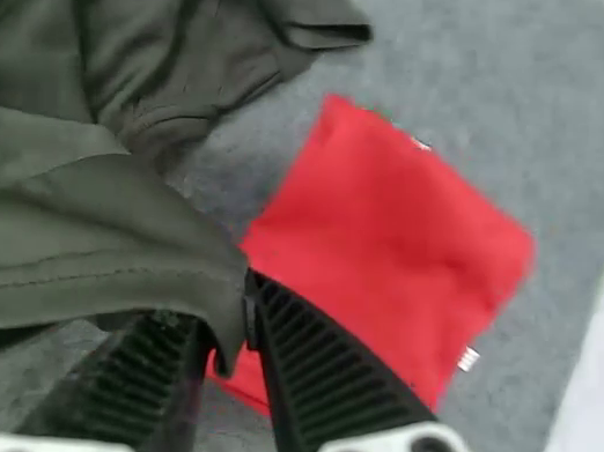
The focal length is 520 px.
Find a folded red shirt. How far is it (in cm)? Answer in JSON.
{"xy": [385, 245], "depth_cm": 29.6}
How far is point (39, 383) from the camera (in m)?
0.284
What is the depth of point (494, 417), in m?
0.458
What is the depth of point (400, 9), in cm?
37.7
